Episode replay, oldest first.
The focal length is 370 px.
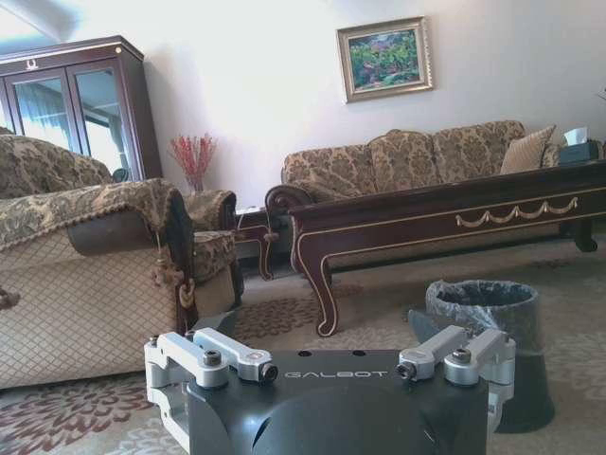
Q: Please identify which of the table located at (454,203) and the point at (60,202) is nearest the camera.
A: The point at (60,202).
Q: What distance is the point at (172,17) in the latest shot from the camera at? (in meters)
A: Roughly 3.34 metres.
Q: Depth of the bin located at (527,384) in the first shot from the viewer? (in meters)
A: Roughly 0.76 metres.
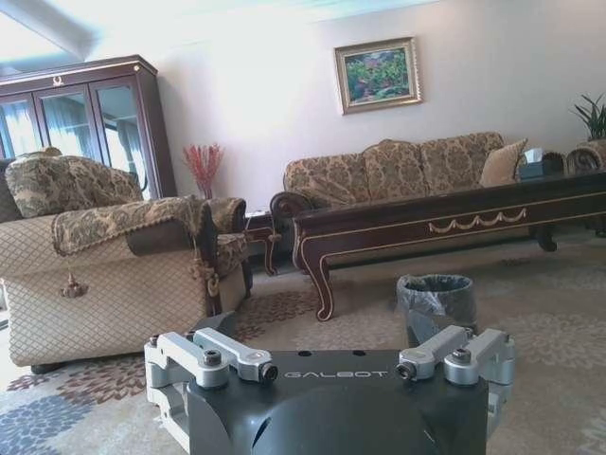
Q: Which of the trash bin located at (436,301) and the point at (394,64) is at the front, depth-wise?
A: The trash bin located at (436,301).
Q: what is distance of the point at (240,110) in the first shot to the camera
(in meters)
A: Roughly 3.41 metres.
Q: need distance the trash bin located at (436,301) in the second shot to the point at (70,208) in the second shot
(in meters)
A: Roughly 1.53 metres.
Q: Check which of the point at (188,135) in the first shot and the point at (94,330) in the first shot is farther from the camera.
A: The point at (188,135) in the first shot.
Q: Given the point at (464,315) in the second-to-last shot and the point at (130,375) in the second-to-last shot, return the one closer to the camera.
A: The point at (464,315) in the second-to-last shot.
